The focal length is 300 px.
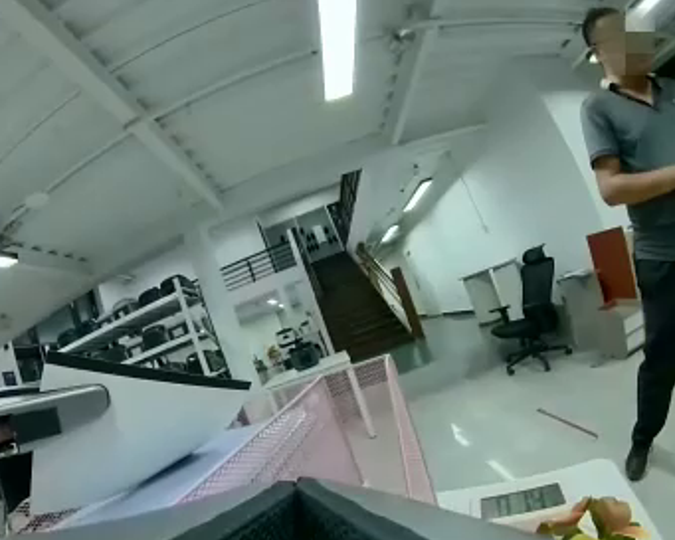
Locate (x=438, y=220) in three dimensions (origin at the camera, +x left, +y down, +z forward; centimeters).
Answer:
(-169.0, -85.4, 504.1)

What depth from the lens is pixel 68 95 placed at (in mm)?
1281

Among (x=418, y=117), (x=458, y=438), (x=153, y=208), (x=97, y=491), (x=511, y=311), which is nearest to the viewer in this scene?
(x=97, y=491)

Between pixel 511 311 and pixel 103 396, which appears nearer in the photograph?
pixel 103 396

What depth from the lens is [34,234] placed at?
203.0 cm

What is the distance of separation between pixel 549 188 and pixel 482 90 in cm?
126.6

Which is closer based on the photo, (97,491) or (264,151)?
(97,491)

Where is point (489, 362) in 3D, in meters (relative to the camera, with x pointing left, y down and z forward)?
(-1.676, 0.947, 2.992)

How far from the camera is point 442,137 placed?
336.1 cm

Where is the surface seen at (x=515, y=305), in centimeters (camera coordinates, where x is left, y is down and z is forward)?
(-224.4, 37.5, 352.2)

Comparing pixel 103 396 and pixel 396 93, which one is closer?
pixel 103 396

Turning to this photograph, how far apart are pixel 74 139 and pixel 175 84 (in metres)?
0.790

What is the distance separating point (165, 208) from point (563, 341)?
431.7cm

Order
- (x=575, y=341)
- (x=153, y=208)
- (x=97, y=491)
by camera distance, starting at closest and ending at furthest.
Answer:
(x=97, y=491) < (x=575, y=341) < (x=153, y=208)

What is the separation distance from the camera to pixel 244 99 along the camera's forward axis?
6.952ft

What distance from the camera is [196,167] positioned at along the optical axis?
256.7 cm

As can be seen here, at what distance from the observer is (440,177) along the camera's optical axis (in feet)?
15.123

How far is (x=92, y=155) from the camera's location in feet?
5.807

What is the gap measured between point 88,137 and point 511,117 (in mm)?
3774

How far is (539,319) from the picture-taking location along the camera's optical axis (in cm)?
256.1

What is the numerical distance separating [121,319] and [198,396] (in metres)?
2.995

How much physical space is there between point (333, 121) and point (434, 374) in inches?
112.38

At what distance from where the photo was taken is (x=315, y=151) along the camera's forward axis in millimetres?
3214
